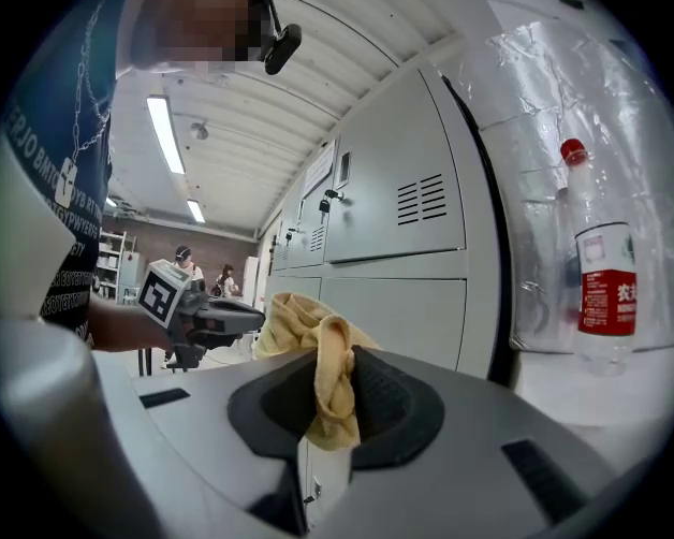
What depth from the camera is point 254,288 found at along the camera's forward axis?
4.138 m

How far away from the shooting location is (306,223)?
52.5cm

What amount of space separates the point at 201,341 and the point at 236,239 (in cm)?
528.0

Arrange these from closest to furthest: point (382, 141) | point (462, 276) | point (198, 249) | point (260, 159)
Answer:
point (462, 276) < point (382, 141) < point (260, 159) < point (198, 249)

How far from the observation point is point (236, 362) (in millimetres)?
2200

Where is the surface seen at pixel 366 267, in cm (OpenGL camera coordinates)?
(4.8, 0.3, -26.1)

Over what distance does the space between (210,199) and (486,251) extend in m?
4.315

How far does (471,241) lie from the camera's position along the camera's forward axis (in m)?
0.136

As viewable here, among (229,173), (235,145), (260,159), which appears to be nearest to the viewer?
(235,145)

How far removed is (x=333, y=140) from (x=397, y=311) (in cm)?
56.4

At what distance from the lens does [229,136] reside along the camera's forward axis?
1404 millimetres

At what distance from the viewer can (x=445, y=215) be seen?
0.528 ft

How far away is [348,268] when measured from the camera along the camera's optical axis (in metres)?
0.302

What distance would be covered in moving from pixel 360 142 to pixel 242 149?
7.387 feet

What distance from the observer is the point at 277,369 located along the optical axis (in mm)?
72

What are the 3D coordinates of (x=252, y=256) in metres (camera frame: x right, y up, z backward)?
(-2.628, 0.412, -4.735)

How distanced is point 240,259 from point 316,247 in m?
5.021

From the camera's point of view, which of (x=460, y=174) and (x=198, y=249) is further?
(x=198, y=249)

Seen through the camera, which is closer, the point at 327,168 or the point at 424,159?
the point at 424,159

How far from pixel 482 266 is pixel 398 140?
0.804 ft

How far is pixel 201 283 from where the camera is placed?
9.06 inches

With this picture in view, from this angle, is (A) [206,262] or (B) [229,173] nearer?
(B) [229,173]

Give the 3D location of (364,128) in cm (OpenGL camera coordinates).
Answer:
(6.5, 34.0, -31.3)
